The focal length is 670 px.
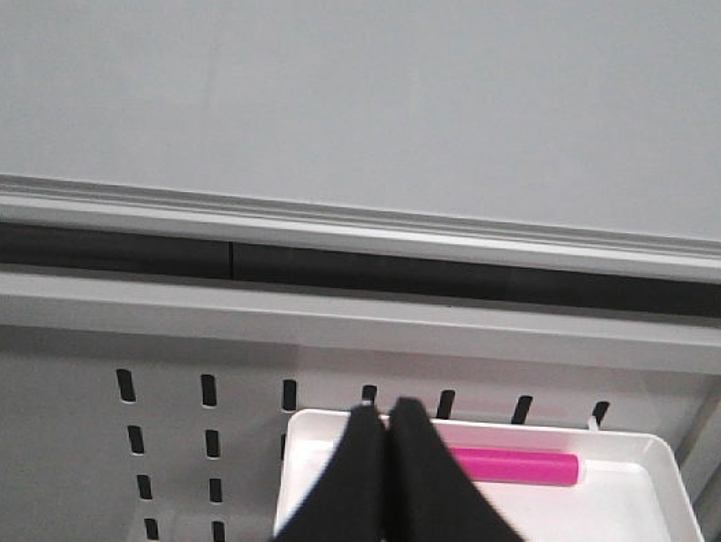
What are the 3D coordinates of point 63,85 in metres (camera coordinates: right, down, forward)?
(-0.100, -0.062, 0.233)

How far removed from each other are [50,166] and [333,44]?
0.12 meters

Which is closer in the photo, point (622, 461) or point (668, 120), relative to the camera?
point (668, 120)

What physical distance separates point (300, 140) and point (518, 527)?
212 mm

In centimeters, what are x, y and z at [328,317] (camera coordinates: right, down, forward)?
(-1.4, 2.0, 29.3)

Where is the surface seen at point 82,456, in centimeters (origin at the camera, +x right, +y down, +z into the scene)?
(-14.8, 9.9, 36.9)

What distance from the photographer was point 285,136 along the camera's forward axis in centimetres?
24.3

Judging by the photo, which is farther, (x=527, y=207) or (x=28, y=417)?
(x=28, y=417)

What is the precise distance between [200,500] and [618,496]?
231 millimetres

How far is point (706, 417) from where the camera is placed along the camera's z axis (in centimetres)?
33.6

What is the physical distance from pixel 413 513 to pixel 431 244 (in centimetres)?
18.9

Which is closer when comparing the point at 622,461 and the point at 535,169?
the point at 535,169

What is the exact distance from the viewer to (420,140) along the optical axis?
24.2 cm

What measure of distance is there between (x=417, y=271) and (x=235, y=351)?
96 millimetres

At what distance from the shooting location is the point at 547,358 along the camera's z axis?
0.31 metres

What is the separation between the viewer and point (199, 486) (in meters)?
0.39

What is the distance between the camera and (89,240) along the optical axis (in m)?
0.28

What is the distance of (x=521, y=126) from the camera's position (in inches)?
9.39

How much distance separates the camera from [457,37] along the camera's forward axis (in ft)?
0.72

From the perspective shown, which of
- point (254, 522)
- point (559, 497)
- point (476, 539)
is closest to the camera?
point (476, 539)

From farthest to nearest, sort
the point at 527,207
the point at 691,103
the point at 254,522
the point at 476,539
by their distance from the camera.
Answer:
the point at 254,522, the point at 527,207, the point at 691,103, the point at 476,539

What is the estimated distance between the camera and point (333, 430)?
1.110 ft

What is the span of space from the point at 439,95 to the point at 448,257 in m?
0.07
